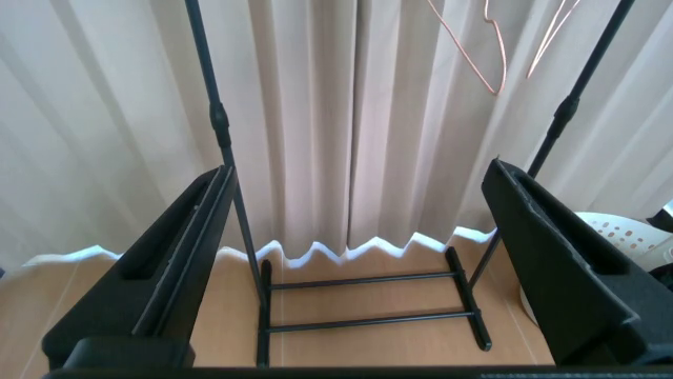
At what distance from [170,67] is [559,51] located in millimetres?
1031

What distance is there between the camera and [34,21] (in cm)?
75.2

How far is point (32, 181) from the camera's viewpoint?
1.07 meters

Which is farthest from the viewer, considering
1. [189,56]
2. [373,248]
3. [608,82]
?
[373,248]

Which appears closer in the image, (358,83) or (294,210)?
(358,83)

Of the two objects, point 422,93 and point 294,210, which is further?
point 294,210

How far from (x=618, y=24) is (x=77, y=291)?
6.014 ft

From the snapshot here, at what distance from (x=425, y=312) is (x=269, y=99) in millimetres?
933

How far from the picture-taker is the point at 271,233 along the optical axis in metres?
1.34

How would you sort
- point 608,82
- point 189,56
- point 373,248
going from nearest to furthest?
point 189,56, point 608,82, point 373,248

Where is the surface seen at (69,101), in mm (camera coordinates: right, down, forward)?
(-682, -227, 889)

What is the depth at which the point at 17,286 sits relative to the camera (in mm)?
1371

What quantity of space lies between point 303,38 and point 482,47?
47.7 centimetres

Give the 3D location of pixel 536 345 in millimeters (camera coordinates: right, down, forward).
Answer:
(710, 546, 1188)

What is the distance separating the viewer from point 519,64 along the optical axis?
3.119 ft

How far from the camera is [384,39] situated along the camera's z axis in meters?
0.85

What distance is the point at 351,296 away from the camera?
132.0cm

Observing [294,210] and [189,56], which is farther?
[294,210]

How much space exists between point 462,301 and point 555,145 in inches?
25.86

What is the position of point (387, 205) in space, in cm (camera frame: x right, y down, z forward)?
(21.0, 6.4, 132.7)

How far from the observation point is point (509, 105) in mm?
1081

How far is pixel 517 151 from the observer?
46.43 inches

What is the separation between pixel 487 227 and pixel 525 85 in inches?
26.45
